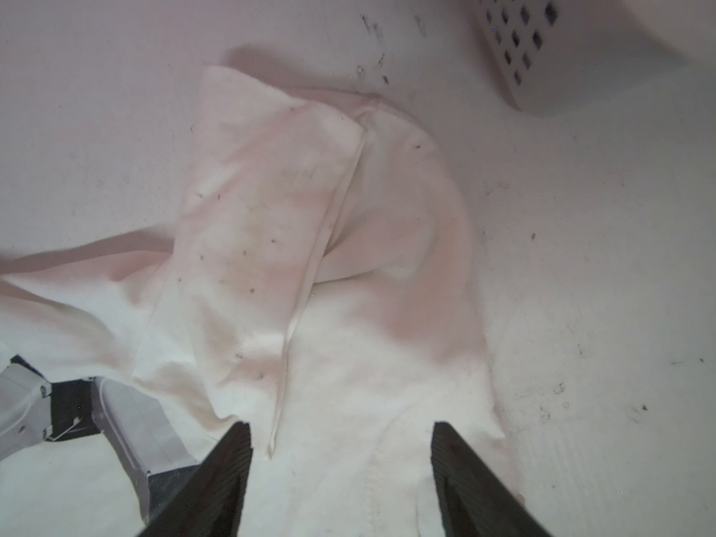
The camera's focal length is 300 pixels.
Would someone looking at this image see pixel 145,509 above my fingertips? no
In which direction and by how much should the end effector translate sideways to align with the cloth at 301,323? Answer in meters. 0.018 m to the left
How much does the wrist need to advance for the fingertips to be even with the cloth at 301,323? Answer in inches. about 2.9 in
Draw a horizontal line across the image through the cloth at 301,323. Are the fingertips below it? yes
